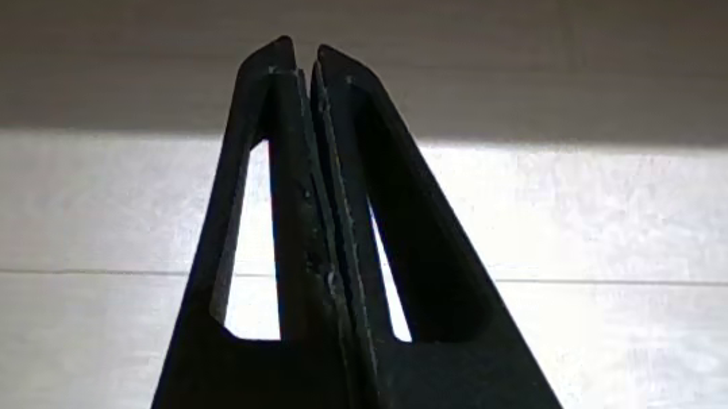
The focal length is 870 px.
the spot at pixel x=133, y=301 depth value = 691 mm
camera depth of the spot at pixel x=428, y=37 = 808 mm
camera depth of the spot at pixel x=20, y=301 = 673 mm
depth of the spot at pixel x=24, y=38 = 736 mm
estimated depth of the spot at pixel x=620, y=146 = 809 mm
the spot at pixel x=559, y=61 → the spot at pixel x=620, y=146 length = 93 mm
